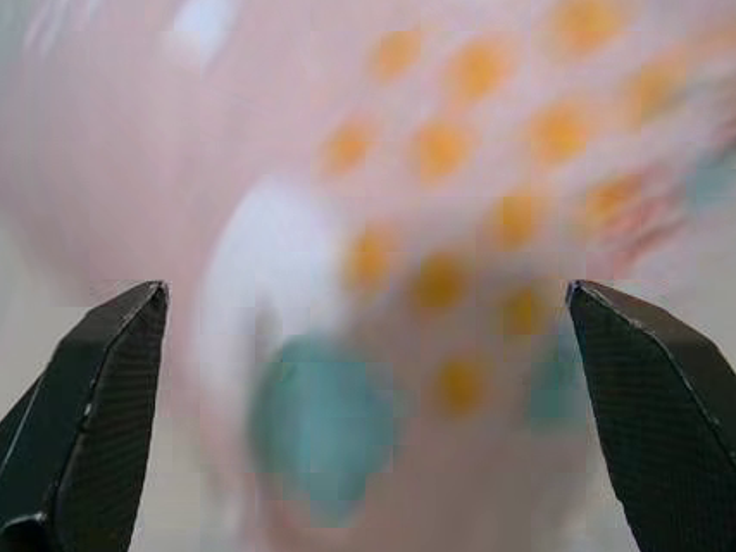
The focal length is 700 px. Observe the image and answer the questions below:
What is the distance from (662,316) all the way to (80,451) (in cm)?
7.6

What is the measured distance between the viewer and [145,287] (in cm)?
11.2

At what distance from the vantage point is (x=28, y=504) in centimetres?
6.8

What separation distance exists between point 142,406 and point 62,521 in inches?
1.11

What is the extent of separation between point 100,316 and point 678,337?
0.076m

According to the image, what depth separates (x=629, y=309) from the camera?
0.102m

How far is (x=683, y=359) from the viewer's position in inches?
3.40

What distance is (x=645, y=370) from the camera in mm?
94

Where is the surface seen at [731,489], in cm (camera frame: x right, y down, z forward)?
(3.7, 2.2, 7.7)

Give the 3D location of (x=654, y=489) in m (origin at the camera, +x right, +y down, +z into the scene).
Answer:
(0.036, 0.027, 0.094)

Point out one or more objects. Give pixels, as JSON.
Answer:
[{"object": "blurred pillow", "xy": [449, 156]}]

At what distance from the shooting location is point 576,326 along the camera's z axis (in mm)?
120

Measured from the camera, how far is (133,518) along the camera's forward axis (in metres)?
0.092

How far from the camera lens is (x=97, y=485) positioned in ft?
0.261
